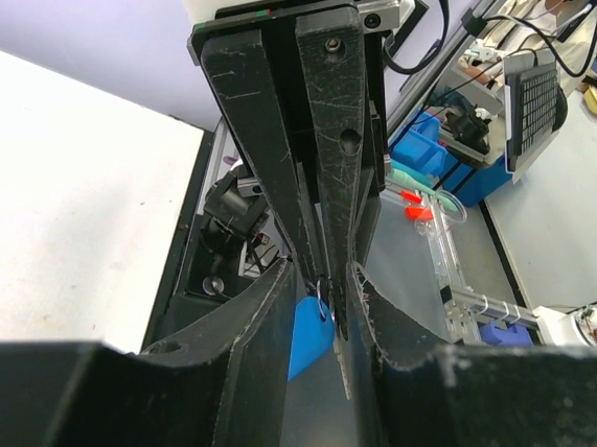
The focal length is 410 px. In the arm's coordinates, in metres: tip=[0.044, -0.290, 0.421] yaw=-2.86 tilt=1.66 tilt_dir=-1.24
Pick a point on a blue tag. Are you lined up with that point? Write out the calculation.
Blue tag: at (315, 326)
Where the gripper would land if it went straight down: (305, 283)
Offset right in the image ≈ 0.008 m
Offset up in the image ≈ -0.013 m
Image right, in the arm's axes = (cos(yaw), sin(yaw)) = (cos(-2.86), sin(-2.86)) = (-0.961, -0.278)
Image up, in the arm's axes = (-sin(yaw), cos(yaw)) = (0.278, -0.961)
Move = offset right × image right + offset up × image up = 0.008 × (-0.961, -0.278) + (-0.013) × (0.278, -0.961) = (-0.011, 0.010) m
New position = tip + move = (0.044, -0.290) + (-0.011, 0.010) = (0.033, -0.280) m
Distance to move = √((-0.011)² + 0.010²) = 0.015 m
Lined up (within 0.02 m)? 0.015 < 0.02, so yes
